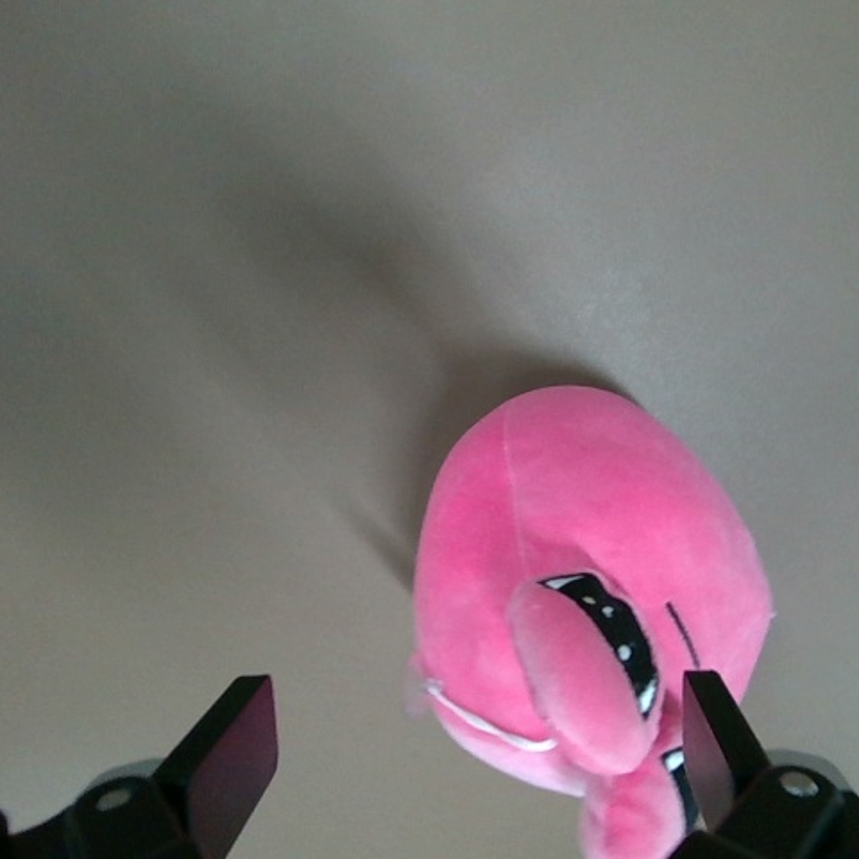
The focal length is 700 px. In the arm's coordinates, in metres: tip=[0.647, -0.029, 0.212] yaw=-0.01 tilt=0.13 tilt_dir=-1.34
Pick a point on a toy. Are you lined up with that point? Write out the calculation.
Toy: pixel (573, 537)
Going straight down, the gripper lands at: (485, 531)
Gap right in the image ≈ 0.032 m
Gap up in the image ≈ 0.002 m
Image right, in the arm's axes = (cos(yaw), sin(yaw)) = (cos(-0.01), sin(-0.01)) = (1.000, -0.010)
Image up, in the arm's axes = (-sin(yaw), cos(yaw)) = (0.010, 1.000)
Move = gap right × image right + gap up × image up = 0.032 × (1.000, -0.010) + 0.002 × (0.010, 1.000) = (0.032, 0.002) m
Target = tip + move = (0.647, -0.029) + (0.032, 0.002) = (0.679, -0.027) m
Distance to move = √(0.032² + 0.002²) = 0.032 m
Lined up (within 0.02 m)? 0.032 ≥ 0.02, so no
